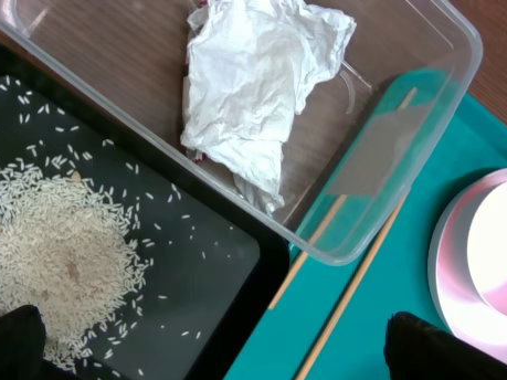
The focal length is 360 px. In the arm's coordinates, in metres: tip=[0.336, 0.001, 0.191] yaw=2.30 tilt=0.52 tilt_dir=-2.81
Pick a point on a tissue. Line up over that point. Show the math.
Tissue: pixel (265, 50)
Going straight down, the gripper lands at: (163, 245)
Error right in the image ≈ 0.067 m
Error up in the image ≈ 0.144 m
Image right, in the arm's axes = (cos(yaw), sin(yaw)) = (cos(2.30), sin(2.30)) = (-0.666, 0.746)
Image up, in the arm's axes = (-sin(yaw), cos(yaw)) = (-0.746, -0.666)
Move = error right · image right + error up · image up = 0.067 · (-0.666, 0.746) + 0.144 · (-0.746, -0.666) = (-0.152, -0.046) m
Goal = tip + move = (0.336, 0.001) + (-0.152, -0.046) = (0.184, -0.045) m
Length of the move = √((-0.152)² + (-0.046)²) = 0.159 m
Lined up before the move (within 0.02 m)? 0.159 ≥ 0.02, so no
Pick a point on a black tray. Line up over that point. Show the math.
Black tray: pixel (226, 287)
Going straight down, the gripper lands at: (163, 245)
Error right in the image ≈ 0.052 m
Error up in the image ≈ -0.035 m
Image right, in the arm's axes = (cos(yaw), sin(yaw)) = (cos(2.30), sin(2.30)) = (-0.666, 0.746)
Image up, in the arm's axes = (-sin(yaw), cos(yaw)) = (-0.746, -0.666)
Move = error right · image right + error up · image up = 0.052 · (-0.666, 0.746) + (-0.035) · (-0.746, -0.666) = (-0.009, 0.062) m
Goal = tip + move = (0.336, 0.001) + (-0.009, 0.062) = (0.327, 0.063) m
Length of the move = √((-0.009)² + 0.062²) = 0.063 m
Lined up before the move (within 0.02 m)? 0.063 ≥ 0.02, so no
